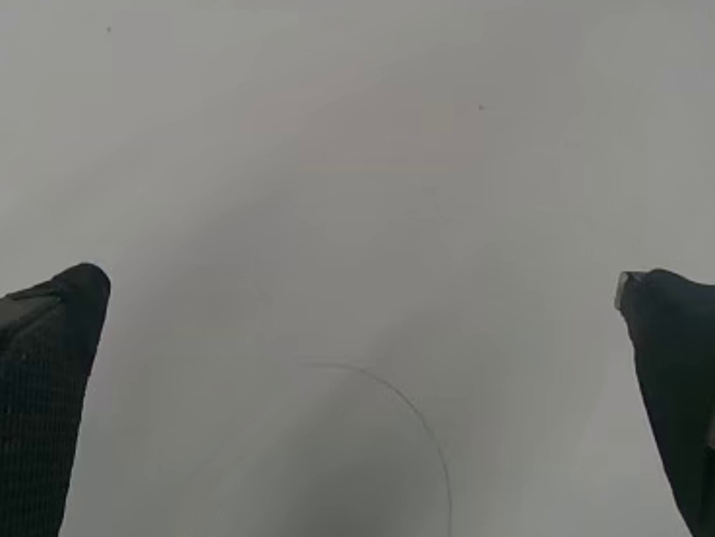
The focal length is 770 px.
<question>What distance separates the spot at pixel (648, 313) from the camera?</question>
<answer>I'd estimate 3.8 in.</answer>
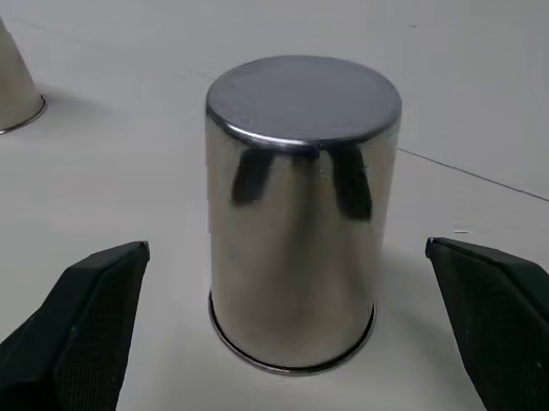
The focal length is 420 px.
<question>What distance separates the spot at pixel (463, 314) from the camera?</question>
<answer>I'd estimate 3.5 in.</answer>
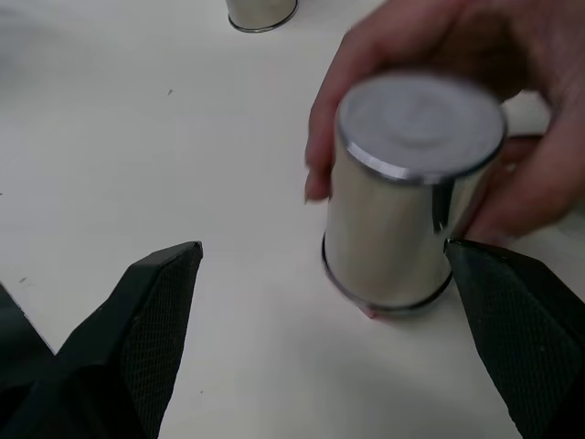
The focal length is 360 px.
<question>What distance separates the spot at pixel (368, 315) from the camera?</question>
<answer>I'd estimate 6.5 in.</answer>
